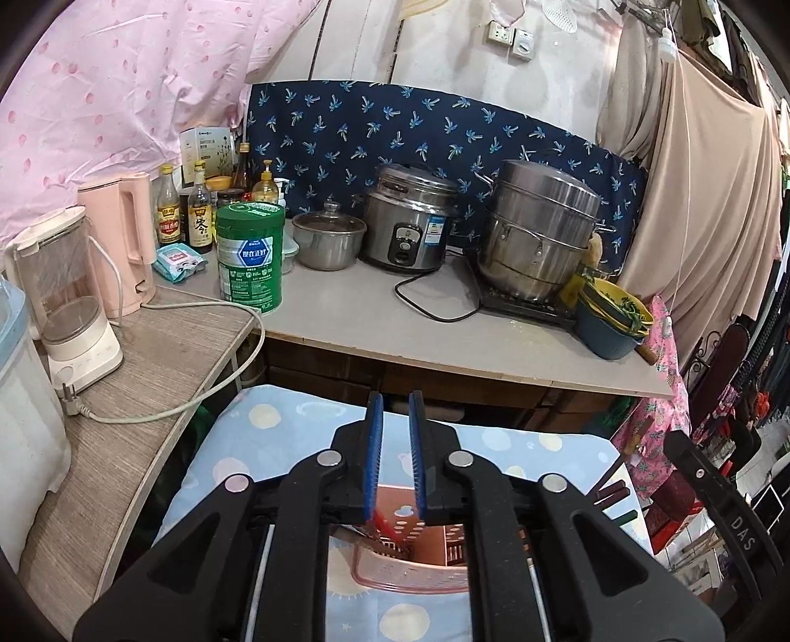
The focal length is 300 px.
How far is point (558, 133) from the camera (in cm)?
75.4
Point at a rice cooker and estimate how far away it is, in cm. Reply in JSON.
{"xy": [410, 208], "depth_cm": 68.2}
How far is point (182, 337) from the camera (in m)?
0.388
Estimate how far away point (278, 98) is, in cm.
75.3
